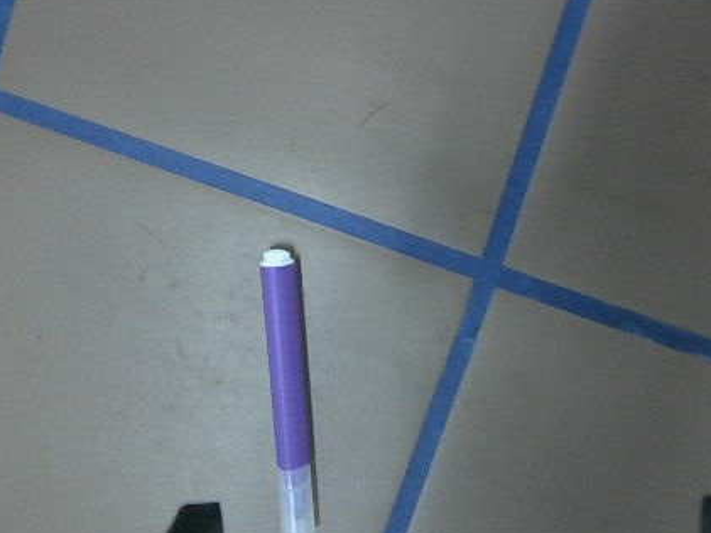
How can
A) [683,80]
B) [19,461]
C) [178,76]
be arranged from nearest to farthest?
[683,80] < [178,76] < [19,461]

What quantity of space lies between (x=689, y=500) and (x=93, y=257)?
29.6 cm

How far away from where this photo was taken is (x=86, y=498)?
1.272 feet

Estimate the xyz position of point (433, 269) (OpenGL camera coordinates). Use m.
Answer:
(0.035, -0.001, -0.352)

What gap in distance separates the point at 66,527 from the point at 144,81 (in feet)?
0.712

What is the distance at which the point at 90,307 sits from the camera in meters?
0.373

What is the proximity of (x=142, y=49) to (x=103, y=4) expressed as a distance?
26mm

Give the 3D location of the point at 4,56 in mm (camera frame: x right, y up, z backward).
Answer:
(-158, 95, -359)

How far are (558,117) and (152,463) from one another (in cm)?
24.7

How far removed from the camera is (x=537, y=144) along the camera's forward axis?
33.8 centimetres

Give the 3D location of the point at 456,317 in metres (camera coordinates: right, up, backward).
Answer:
(0.046, -0.023, -0.355)

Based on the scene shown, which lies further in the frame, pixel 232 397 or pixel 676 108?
pixel 232 397

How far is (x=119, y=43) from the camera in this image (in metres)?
0.352

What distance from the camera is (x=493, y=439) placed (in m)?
0.362

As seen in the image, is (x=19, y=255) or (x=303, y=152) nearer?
(x=303, y=152)

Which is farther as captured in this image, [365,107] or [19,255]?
[19,255]

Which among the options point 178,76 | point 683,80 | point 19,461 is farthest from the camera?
point 19,461

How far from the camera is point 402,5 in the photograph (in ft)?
1.101

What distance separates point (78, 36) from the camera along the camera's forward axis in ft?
1.160

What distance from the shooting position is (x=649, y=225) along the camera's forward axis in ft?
1.109

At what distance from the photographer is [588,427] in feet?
1.167

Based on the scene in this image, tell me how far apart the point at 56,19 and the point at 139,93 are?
49mm

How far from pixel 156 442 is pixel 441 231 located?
6.63 inches
